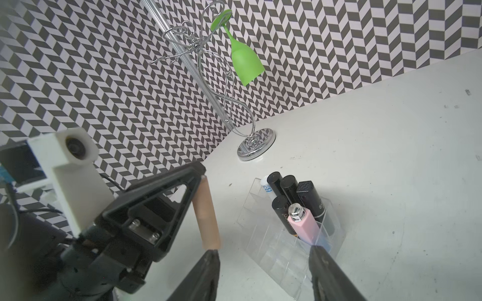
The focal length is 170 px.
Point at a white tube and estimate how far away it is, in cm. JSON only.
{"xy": [264, 185], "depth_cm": 23.9}
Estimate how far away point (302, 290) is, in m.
0.204
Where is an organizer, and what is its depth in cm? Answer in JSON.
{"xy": [281, 266], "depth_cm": 23.9}
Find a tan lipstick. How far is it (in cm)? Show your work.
Position in the image: (206, 214)
Edge pixels: (195, 216), (214, 211)
Size in pixels = √((214 - 195)² + (216 - 211)²) = 20 px
Actual size ≈ 2.0 cm
Distance from the camera = focal length × actual size / size in pixels = 170 × 2.0 / 20 = 17.0 cm
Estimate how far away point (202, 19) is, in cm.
59.9
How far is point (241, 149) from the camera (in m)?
0.581
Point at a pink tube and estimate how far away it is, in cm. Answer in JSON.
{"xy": [304, 226], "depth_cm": 17.3}
